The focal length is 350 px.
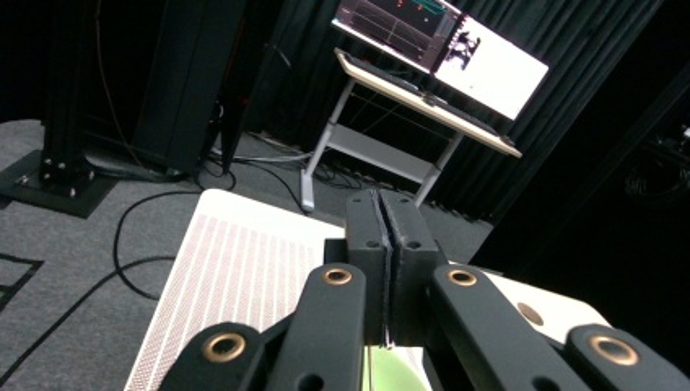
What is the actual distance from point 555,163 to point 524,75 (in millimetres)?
738

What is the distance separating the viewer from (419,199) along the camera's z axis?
7.530 ft

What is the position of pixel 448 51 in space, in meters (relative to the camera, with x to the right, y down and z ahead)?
(0.559, -0.782, 1.906)

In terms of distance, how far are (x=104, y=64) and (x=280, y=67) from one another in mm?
1053

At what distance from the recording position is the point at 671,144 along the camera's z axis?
1403 millimetres

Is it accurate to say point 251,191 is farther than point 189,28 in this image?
Yes

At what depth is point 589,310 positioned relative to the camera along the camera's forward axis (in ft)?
2.354

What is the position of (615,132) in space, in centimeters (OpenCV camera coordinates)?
(115.0, -26.8, 148.7)

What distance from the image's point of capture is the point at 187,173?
1.572m

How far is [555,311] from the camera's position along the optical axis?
642 mm

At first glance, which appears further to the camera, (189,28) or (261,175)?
(261,175)

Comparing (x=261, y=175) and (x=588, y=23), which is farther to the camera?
(x=588, y=23)

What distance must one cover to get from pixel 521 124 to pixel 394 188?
100.2 cm

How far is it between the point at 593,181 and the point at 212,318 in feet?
5.741

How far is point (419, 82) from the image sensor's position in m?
2.072

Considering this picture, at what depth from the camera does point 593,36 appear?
225.1cm

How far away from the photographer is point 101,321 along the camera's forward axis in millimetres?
933
